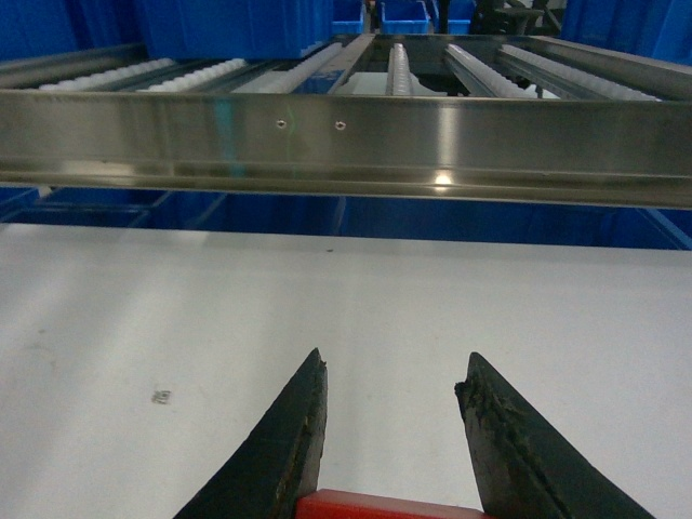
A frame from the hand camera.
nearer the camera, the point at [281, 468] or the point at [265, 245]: point at [281, 468]
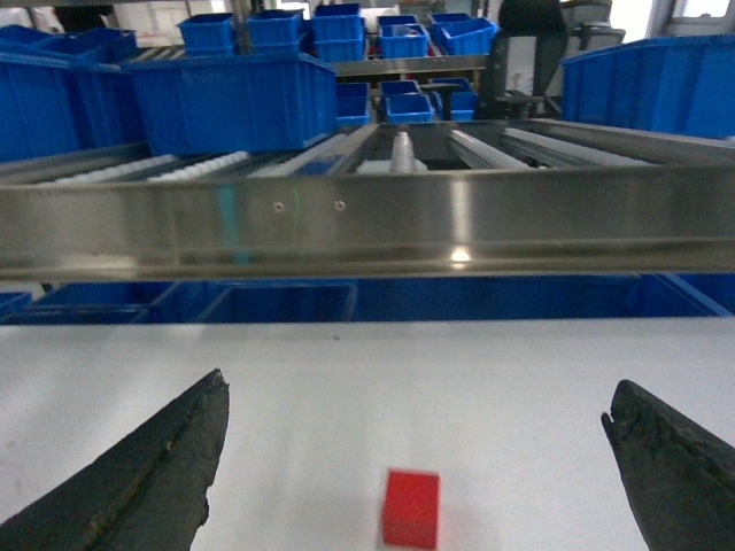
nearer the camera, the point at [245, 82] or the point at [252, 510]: point at [252, 510]
